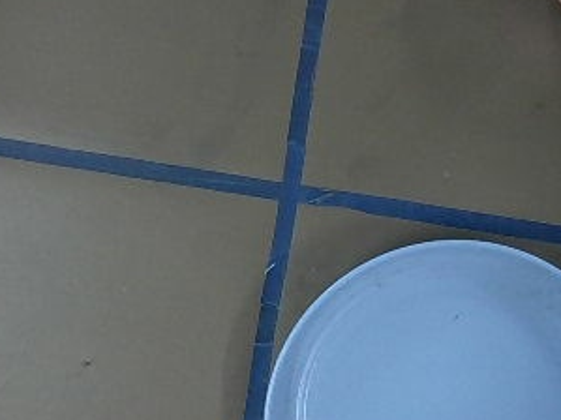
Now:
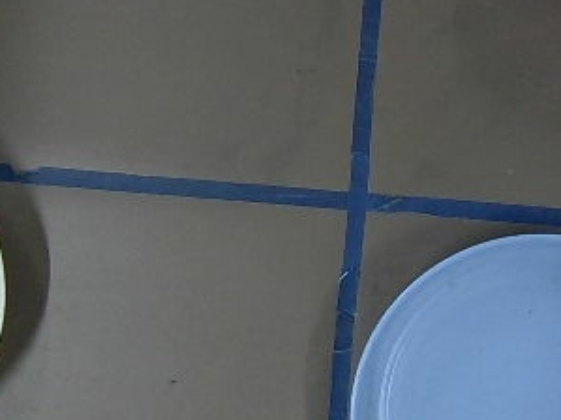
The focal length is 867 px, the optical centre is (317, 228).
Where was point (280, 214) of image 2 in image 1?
[209, 200]
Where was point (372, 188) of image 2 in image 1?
[305, 180]
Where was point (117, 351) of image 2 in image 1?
[30, 328]
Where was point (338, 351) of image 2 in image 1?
[259, 344]
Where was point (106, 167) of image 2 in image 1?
[30, 138]
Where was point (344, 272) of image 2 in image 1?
[270, 264]
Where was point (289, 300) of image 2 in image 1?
[213, 289]
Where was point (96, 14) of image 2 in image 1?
out of view
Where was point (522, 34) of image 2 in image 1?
[469, 35]
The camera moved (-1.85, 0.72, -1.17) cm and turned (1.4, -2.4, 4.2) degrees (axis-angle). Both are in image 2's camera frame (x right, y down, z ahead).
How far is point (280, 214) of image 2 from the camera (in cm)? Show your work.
Match in image 1: (209, 200)
Lens distortion: small
With the camera's turn undone = (209, 200) rotated by (-1.4, 2.4, -4.2) degrees = (245, 228)
Shift in x = 245 - 280 = -35 px
Pixels from centre = 245 - 317 = -72 px
Depth = (focal length * move right - pixels from centre * move ahead) / shift = (867 * (-1.85) - (-72) * (-1.17)) / (-35) = (-1603.95 - 84.24) / (-35) = -1688.19 / (-35) = 48.2 cm
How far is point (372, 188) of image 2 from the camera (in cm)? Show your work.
Match in image 1: (305, 180)
Lens distortion: small
With the camera's turn undone = (305, 180) rotated by (-1.4, 2.4, -4.2) degrees = (339, 201)
Shift in x = 339 - 372 = -33 px
Pixels from centre = 339 - 317 = 22 px
Depth = (focal length * move right - pixels from centre * move ahead) / shift = (867 * (-1.85) - 22 * (-1.17)) / (-33) = (-1603.95 - (-25.74)) / (-33) = -1578.21 / (-33) = 47.8 cm
